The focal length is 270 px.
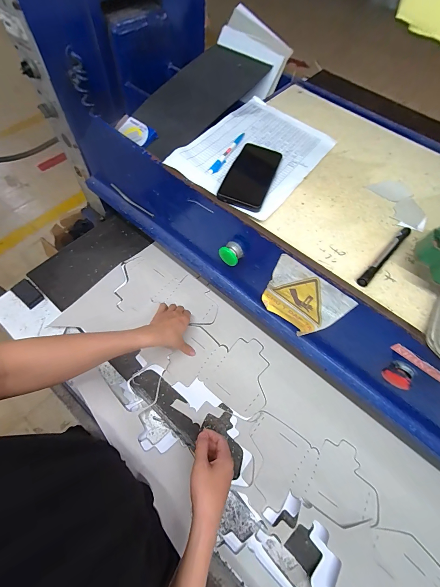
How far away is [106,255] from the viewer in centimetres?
76.9

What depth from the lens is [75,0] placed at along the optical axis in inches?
20.41

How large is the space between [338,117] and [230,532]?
90.2cm

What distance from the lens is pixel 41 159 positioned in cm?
210.2

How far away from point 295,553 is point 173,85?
3.228ft

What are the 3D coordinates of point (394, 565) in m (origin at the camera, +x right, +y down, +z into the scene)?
(0.311, 0.485, 0.474)

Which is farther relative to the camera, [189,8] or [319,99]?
[189,8]

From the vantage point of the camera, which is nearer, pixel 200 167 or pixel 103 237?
pixel 200 167

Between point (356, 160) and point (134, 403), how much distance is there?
0.695m

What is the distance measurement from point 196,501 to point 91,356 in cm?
28.0

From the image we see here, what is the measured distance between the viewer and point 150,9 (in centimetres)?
59.1

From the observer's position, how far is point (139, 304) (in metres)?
0.688

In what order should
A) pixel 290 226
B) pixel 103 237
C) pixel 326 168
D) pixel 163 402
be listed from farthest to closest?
pixel 103 237, pixel 163 402, pixel 326 168, pixel 290 226

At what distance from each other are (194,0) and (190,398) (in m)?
1.011

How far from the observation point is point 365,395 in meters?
0.501

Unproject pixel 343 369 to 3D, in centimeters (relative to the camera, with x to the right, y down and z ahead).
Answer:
(23.4, 14.3, 50.4)

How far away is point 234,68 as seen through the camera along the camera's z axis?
0.640m

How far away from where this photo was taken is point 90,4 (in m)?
0.537

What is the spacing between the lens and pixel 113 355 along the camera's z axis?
0.478 metres

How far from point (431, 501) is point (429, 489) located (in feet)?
0.064

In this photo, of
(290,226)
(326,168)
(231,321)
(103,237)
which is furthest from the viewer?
(103,237)

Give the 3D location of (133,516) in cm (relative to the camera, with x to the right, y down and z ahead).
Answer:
(-11.3, 29.1, 34.8)
